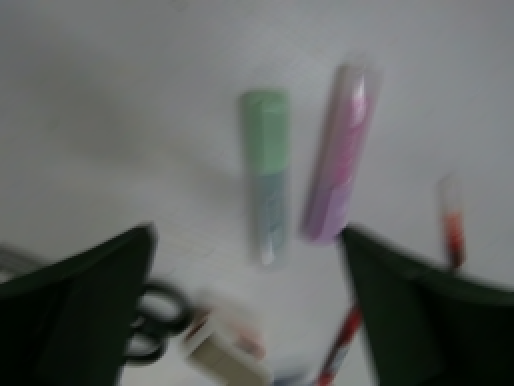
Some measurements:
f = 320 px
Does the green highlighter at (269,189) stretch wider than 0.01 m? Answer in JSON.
{"value": true}

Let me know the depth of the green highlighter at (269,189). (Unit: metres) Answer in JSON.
{"value_m": 0.198}

